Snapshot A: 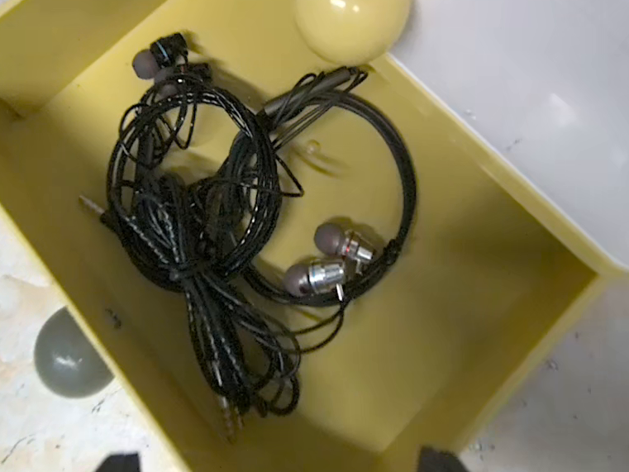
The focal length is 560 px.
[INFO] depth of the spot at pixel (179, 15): 23.5 cm
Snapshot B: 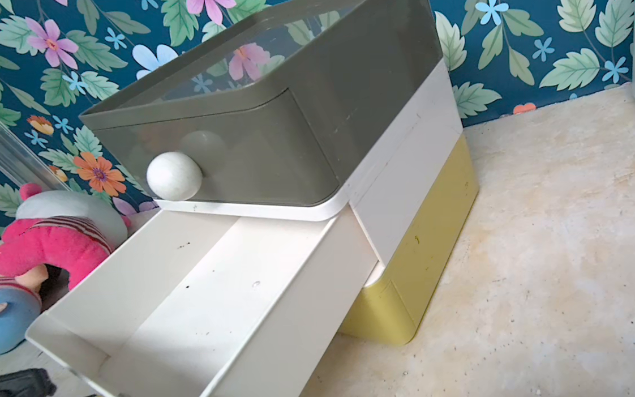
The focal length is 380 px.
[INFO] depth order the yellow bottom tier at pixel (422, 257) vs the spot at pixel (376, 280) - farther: the yellow bottom tier at pixel (422, 257)
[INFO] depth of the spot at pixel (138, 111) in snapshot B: 27.1 cm
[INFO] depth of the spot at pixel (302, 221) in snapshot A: 22.3 cm
